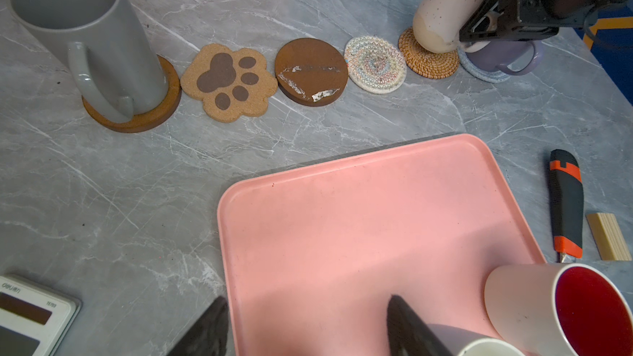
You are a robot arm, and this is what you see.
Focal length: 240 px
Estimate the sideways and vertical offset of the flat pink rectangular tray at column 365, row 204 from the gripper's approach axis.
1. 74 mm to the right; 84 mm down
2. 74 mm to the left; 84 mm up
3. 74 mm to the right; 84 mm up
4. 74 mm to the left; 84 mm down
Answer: 1.
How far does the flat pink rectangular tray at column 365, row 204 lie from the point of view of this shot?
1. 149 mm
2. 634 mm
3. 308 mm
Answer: 3.
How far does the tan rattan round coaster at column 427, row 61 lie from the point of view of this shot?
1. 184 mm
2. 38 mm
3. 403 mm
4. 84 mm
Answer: 3.
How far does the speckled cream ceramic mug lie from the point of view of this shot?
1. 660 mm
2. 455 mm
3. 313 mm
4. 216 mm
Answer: 3.
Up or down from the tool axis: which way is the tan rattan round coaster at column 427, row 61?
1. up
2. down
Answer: 1.
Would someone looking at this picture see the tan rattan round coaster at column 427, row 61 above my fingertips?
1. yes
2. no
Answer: 1.
